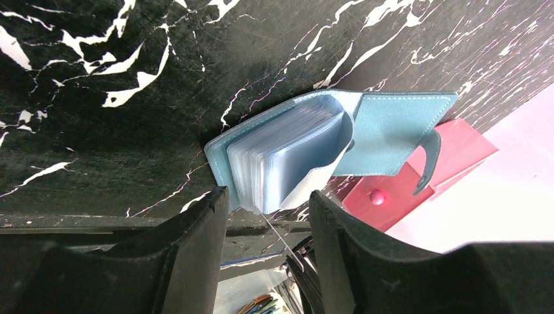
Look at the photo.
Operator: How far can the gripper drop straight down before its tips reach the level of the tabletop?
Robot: Approx. 4.0cm
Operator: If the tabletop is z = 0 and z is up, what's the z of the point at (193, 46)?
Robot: Approx. 0.0cm
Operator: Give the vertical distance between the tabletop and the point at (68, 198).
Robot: Approx. 0.0cm
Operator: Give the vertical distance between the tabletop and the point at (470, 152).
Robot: Approx. 5.7cm
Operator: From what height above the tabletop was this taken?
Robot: Approx. 9.4cm
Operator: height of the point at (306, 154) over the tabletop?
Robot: Approx. 3.0cm
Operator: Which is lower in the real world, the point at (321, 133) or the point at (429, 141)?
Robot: The point at (321, 133)
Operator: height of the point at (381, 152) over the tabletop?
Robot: Approx. 3.7cm
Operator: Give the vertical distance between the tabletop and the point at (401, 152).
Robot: Approx. 4.5cm
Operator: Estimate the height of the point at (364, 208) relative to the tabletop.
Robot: Approx. 3.4cm
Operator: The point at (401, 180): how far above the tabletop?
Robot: Approx. 4.1cm
